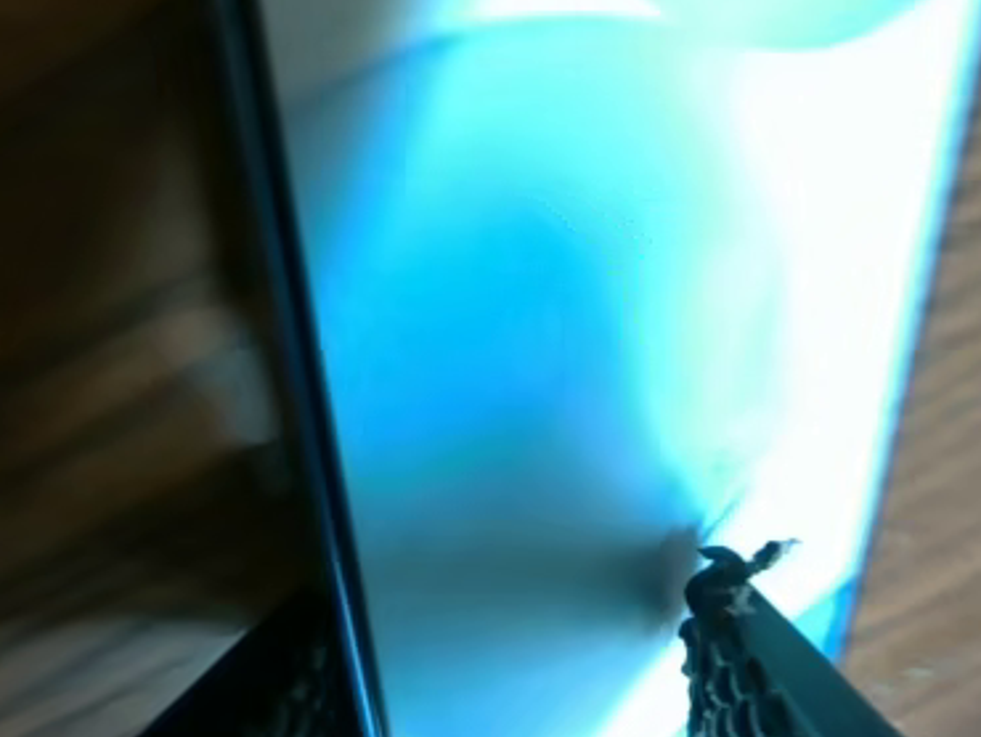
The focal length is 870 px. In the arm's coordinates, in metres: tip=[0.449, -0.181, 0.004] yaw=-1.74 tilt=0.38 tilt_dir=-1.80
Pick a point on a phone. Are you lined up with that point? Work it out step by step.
Phone: at (605, 51)
Where the gripper would land: (481, 619)
Offset right in the picture: about 0.010 m
Offset up in the picture: about 0.061 m
Picture right, in the arm's axes = (cos(yaw), sin(yaw)) = (cos(-1.74), sin(-1.74)) = (-0.168, -0.986)
Picture up, in the arm's axes = (-sin(yaw), cos(yaw)) = (0.986, -0.168)
Move = offset right * picture right + offset up * picture up = 0.010 * (-0.168, -0.986) + 0.061 * (0.986, -0.168) = (0.058, -0.020) m
New position = tip + move = (0.449, -0.181) + (0.058, -0.020) = (0.507, -0.201) m
Distance to move = sqrt(0.058^2 + (-0.020)^2) = 0.061 m
Lined up (within 0.02 m)? 0.061 >= 0.02, so no
